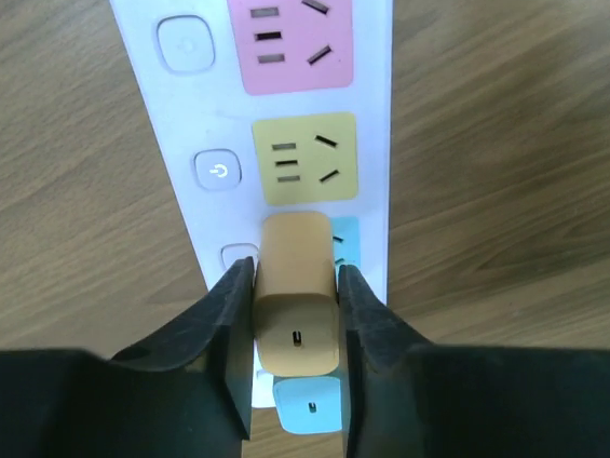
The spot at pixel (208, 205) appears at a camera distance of 0.158 m.
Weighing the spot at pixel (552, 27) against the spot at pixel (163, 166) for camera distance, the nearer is the spot at pixel (552, 27).
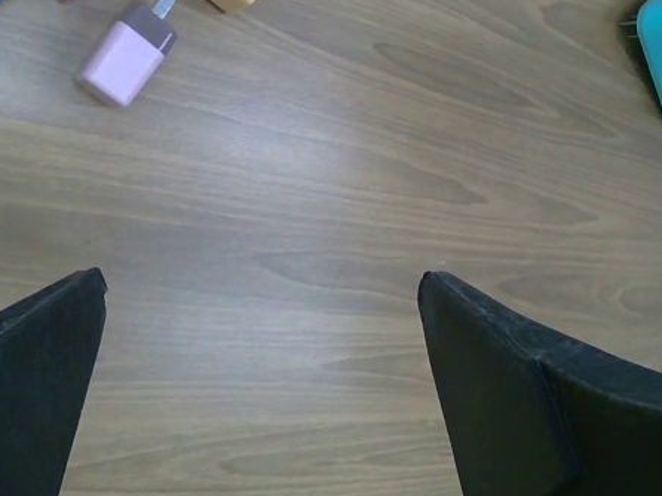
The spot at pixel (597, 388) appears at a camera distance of 0.076 m.
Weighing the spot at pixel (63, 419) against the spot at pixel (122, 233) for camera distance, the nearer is the spot at pixel (63, 419).
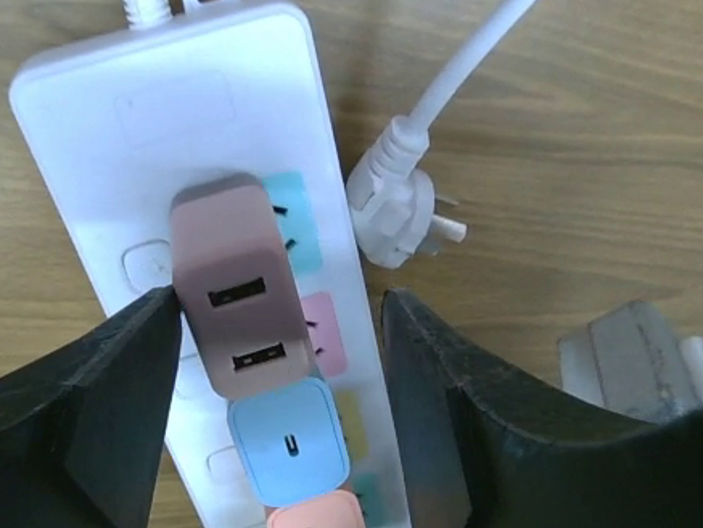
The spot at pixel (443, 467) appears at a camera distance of 0.095 m.
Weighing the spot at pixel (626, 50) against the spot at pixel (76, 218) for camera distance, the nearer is the spot at pixel (76, 218).
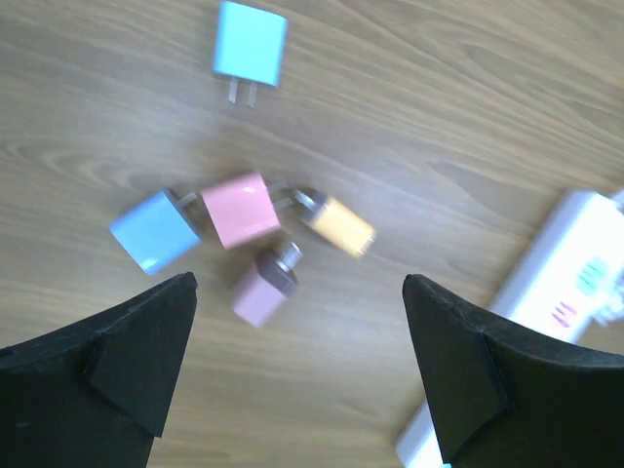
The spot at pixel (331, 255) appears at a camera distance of 0.311 m.
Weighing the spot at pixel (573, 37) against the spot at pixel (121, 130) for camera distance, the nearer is the spot at pixel (121, 130).
